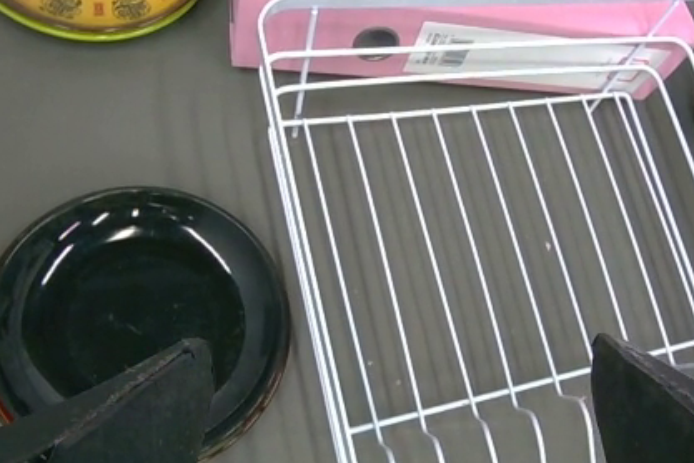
From the end effector fingertips to the black plate at <125, 273> it is 261 millimetres.
The side offset from the fingertips to the dish rack at <476, 229> works out to 53 millimetres to the right.
The approach depth from the fingertips to the dish rack at <476, 229> is about 225 millimetres.
